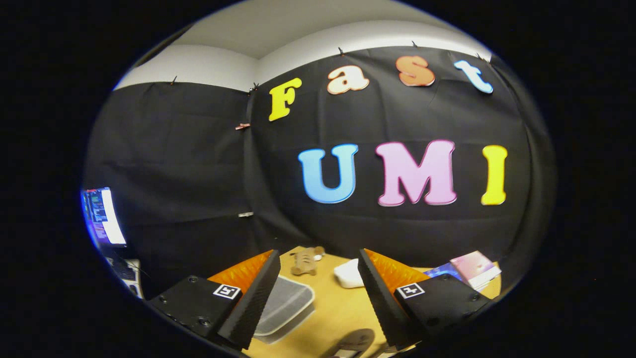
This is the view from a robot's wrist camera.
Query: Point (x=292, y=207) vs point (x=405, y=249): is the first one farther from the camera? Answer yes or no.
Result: yes
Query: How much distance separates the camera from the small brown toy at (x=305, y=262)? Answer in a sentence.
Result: Along the camera's viewing axis, the small brown toy at (x=305, y=262) is 67.7 centimetres out.
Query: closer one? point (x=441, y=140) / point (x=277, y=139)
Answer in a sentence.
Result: For point (x=441, y=140) versus point (x=277, y=139), closer to the camera is point (x=441, y=140).
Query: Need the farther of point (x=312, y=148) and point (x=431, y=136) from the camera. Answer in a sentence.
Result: Comparing point (x=431, y=136) and point (x=312, y=148), the more distant object is point (x=312, y=148).
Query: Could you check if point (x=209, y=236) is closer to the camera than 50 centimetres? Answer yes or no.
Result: no
